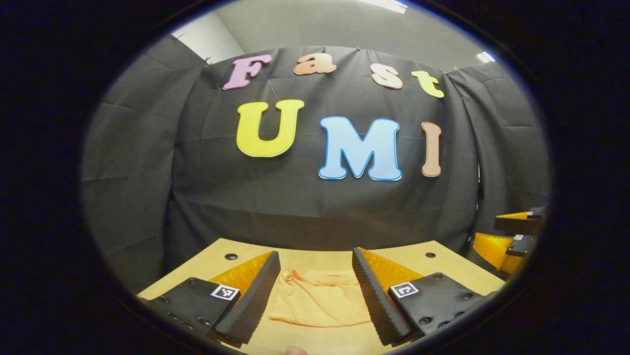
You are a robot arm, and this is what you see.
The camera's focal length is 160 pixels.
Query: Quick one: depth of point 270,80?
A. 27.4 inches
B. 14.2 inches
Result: A
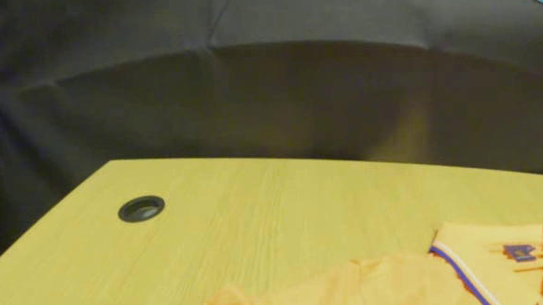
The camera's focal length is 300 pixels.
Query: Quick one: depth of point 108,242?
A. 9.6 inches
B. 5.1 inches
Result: A
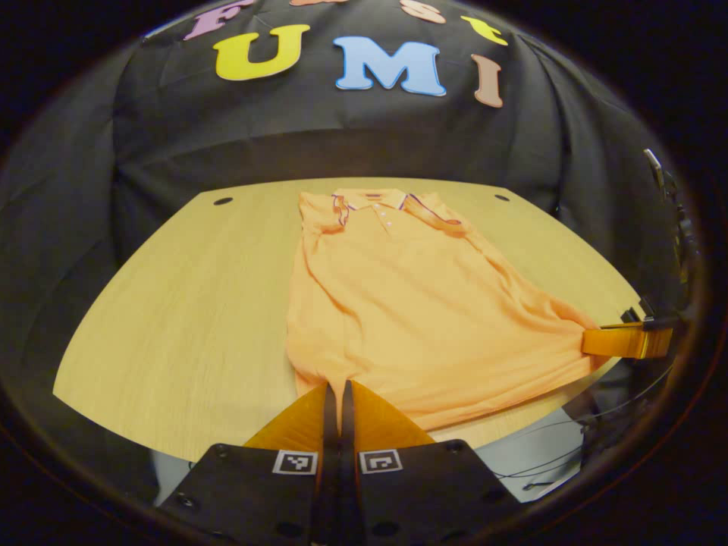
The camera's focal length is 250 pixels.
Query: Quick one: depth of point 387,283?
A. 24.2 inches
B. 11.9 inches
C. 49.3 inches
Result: B
